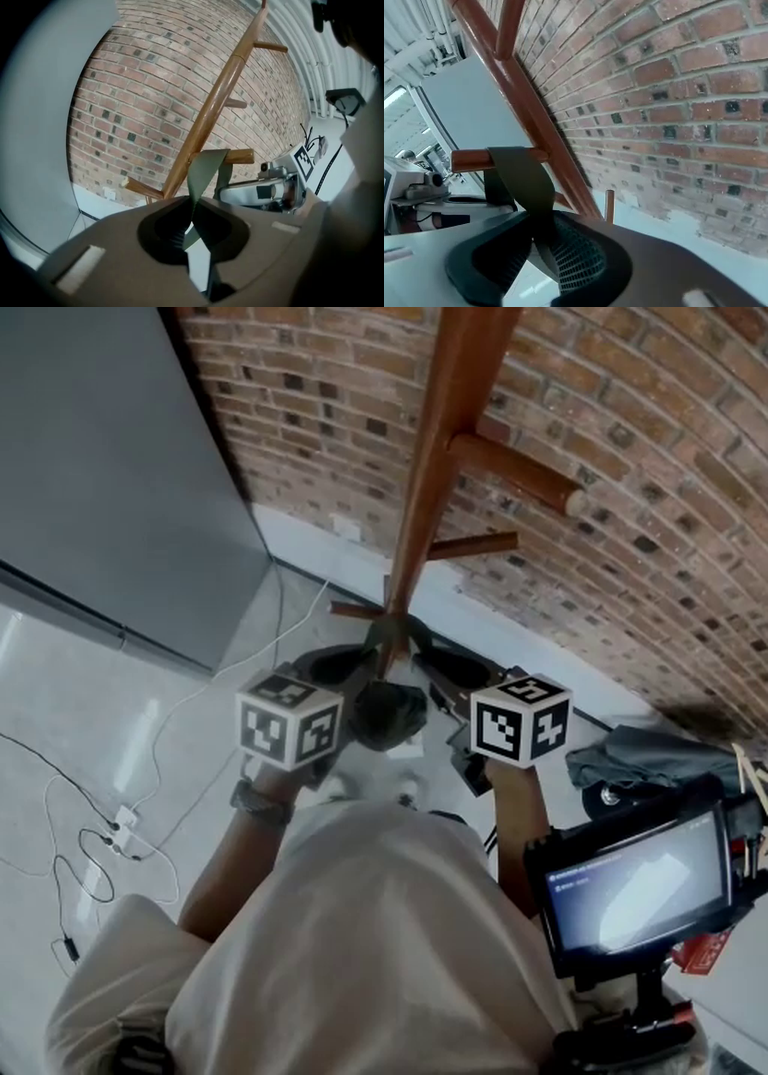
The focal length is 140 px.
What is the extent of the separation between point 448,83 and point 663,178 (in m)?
1.01

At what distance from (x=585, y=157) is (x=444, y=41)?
2209 mm

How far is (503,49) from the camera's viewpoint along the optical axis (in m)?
0.10

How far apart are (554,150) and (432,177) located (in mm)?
168

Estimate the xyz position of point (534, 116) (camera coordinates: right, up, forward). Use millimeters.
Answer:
(-41, 37, 129)

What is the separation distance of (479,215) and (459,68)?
74.1cm

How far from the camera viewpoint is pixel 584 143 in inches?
30.79

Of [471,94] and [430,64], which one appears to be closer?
[471,94]

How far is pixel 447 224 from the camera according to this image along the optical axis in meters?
0.09

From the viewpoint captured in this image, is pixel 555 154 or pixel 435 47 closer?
pixel 555 154

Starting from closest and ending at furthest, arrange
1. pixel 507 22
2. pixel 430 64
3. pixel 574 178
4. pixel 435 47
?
pixel 507 22 < pixel 574 178 < pixel 435 47 < pixel 430 64

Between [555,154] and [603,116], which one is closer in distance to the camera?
[555,154]

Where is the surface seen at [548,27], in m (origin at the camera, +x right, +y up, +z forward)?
(-0.083, 0.475, 0.406)

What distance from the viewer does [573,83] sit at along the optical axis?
1.756 ft

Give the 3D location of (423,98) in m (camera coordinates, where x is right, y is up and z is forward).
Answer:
(-0.684, 0.252, 0.368)

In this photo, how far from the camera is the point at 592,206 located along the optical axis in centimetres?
18.6

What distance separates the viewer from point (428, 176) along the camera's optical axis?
116 mm

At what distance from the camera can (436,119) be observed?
422 millimetres

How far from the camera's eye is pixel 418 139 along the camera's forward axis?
333.0 cm

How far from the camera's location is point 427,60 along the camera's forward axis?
122.6 centimetres

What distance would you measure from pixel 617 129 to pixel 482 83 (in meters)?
0.66

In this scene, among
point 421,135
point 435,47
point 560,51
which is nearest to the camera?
point 560,51

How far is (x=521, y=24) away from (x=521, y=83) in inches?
25.71
